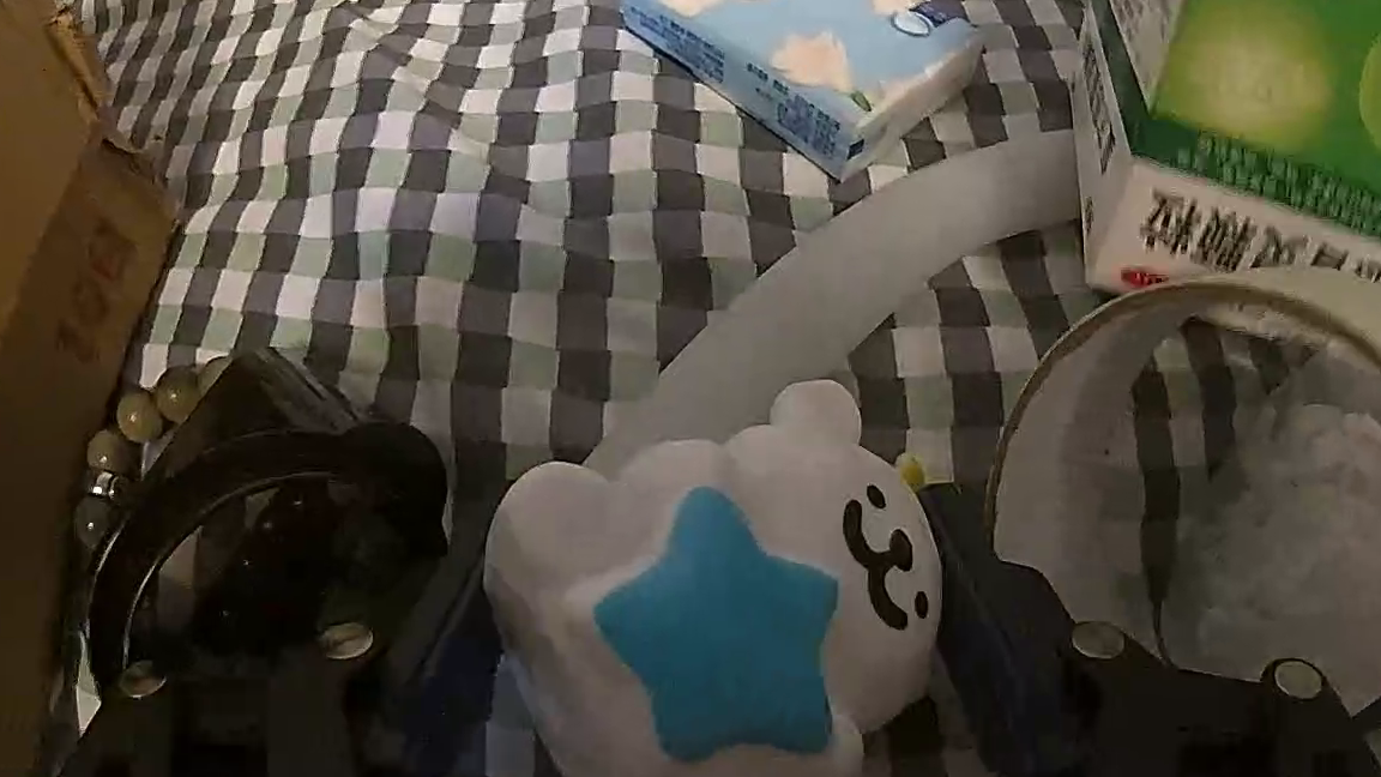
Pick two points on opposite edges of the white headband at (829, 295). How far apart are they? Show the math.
Physical size ~ 2.2 cm
Edges: (796, 245), (861, 342)
Size in the image = sqrt((861 - 796)**2 + (342 - 245)**2) = 117 px
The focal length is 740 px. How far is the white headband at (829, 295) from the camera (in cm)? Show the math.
Depth = focal length * physical size / size in the image = 740 * 2.2 / 117 = 13.9 cm
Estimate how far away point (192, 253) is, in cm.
14.6
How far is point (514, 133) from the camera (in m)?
0.160
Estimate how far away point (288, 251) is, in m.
0.146
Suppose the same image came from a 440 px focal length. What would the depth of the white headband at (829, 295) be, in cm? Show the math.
Depth = focal length * physical size / size in the image = 440 * 2.2 / 117 = 8.3 cm
